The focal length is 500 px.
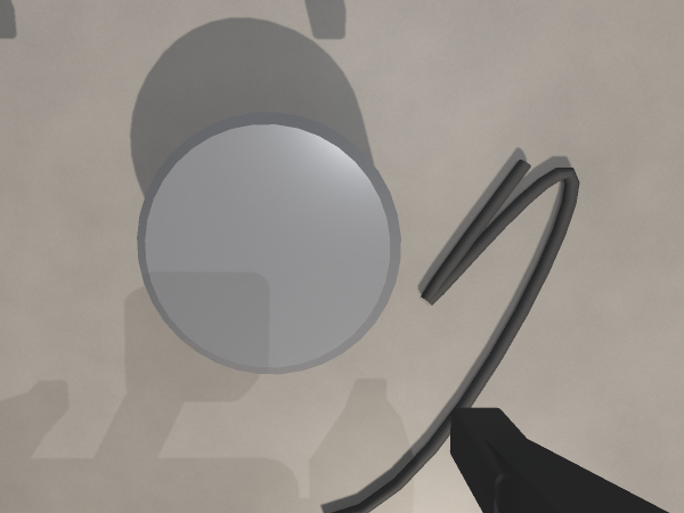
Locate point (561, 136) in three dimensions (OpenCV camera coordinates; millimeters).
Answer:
(79, -44, 189)

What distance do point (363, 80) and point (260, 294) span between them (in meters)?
0.086

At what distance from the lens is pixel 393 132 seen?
0.186 meters

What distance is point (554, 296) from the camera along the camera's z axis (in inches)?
7.82

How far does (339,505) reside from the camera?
209 millimetres

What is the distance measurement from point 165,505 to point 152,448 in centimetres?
2.6

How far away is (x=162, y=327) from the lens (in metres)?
0.193

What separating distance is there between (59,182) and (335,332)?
119mm

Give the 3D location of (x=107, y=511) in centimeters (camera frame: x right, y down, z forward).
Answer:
(-10.0, 10.8, 20.5)

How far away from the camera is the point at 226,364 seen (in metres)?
0.163

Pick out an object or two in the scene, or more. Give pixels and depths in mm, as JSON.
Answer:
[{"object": "can", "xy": [269, 243], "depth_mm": 155}]

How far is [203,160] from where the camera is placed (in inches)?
5.90

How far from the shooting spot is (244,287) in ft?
0.514

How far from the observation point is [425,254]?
194mm

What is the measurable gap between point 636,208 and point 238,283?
0.487 ft
